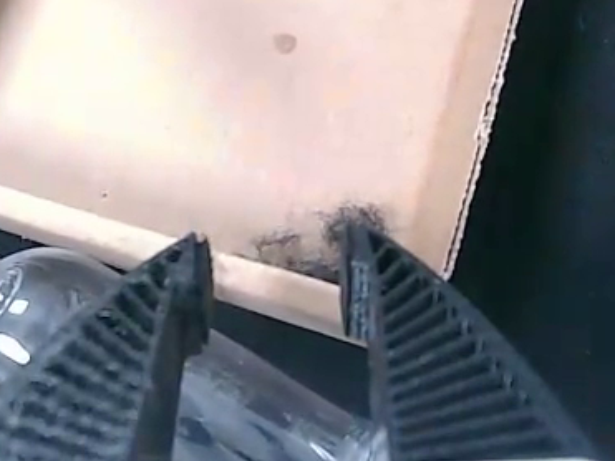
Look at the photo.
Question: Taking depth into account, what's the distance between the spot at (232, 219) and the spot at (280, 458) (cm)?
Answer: Estimated: 6.6cm.

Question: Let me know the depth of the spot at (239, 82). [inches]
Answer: Approximately 8.4in.

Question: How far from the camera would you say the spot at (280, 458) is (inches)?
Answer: 6.5in.

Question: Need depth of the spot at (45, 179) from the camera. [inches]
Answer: 8.2in from the camera.

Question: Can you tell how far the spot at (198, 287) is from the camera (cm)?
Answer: Around 12.4cm.

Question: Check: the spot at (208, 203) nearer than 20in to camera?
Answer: Yes

